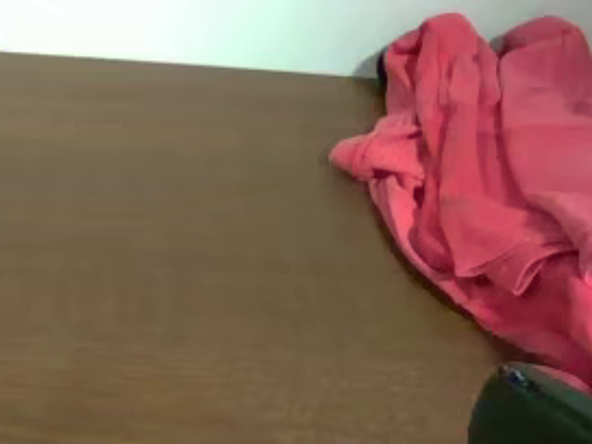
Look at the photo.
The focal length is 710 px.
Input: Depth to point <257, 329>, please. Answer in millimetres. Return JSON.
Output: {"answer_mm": 358}
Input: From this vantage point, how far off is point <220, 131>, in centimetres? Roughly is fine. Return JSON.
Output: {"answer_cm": 52}
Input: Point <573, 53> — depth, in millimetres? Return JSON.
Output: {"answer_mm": 595}
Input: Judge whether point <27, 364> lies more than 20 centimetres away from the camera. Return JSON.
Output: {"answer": true}
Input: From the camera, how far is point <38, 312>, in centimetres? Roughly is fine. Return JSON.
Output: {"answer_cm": 33}
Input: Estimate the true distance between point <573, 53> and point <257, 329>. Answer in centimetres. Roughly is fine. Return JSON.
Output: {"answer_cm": 37}
